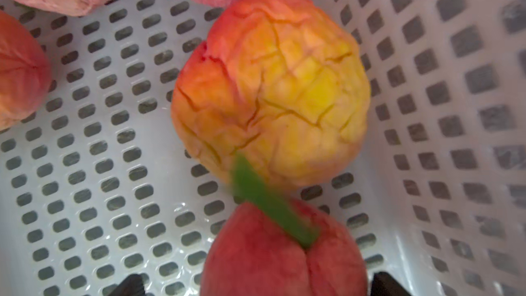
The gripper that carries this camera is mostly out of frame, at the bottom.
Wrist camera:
What's the horizontal offset of the peach at (x=284, y=294) from the tool tip in this view (inches)? Answer in JSON. Use signs: + is left.
Answer: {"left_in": -0.3}
If the gripper were to line up with the white basket at (x=501, y=109), would it shift left or right? Answer in JSON.
Answer: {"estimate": "right"}
vertical distance from gripper axis to the white basket at (x=501, y=109) (gripper frame) (inches)? Answer in JSON. Use signs: + is up.
Answer: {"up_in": 2.4}
Checking: how far is the white basket at (x=501, y=109) from my camera right now (inches)? Answer in JSON.
Answer: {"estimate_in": 2.8}
How far is the peach at (x=284, y=294) from me, looking through this camera (inches)? Answer in JSON.
Answer: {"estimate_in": 3.0}
